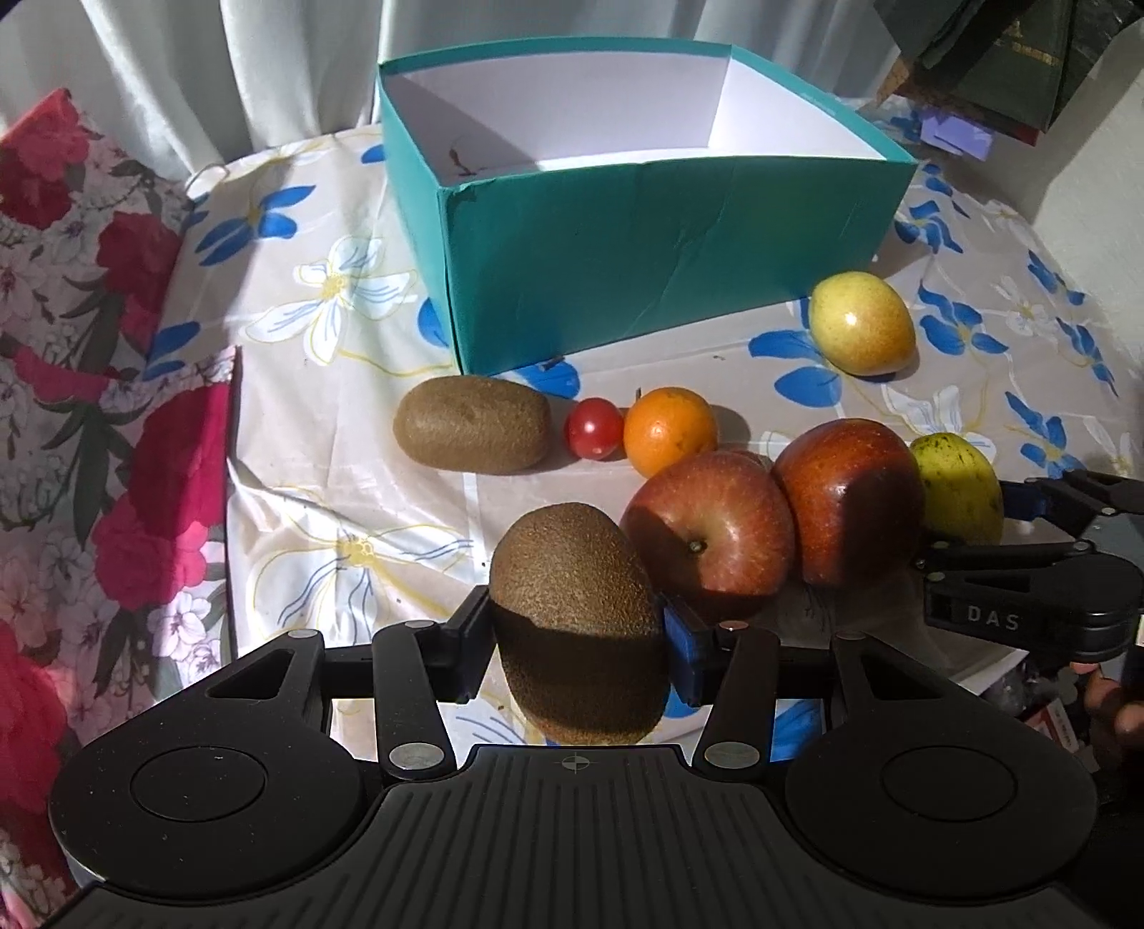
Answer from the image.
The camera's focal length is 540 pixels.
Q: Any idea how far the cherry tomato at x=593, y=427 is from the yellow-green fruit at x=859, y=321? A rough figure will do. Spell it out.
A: sixteen centimetres
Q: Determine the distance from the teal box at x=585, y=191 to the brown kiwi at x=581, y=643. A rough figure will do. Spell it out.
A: sixteen centimetres
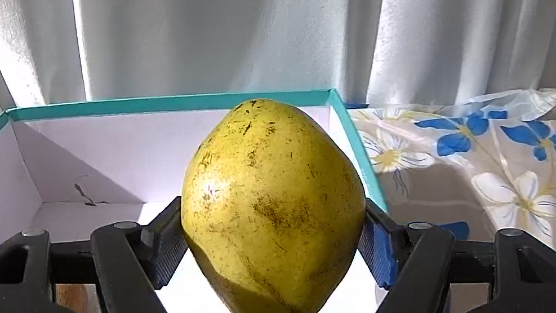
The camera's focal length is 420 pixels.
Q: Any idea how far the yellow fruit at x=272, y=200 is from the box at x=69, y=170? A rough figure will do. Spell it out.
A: thirty-one centimetres
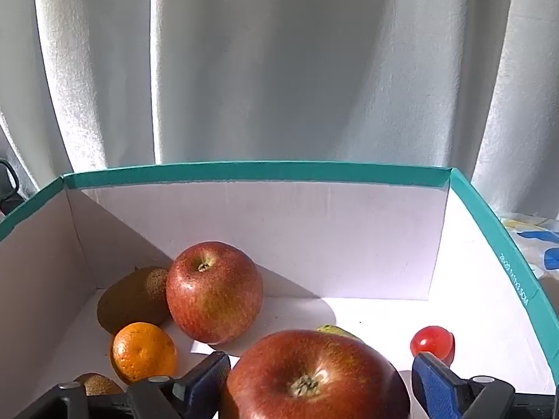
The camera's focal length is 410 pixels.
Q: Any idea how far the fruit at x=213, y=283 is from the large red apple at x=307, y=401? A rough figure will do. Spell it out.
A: sixteen centimetres
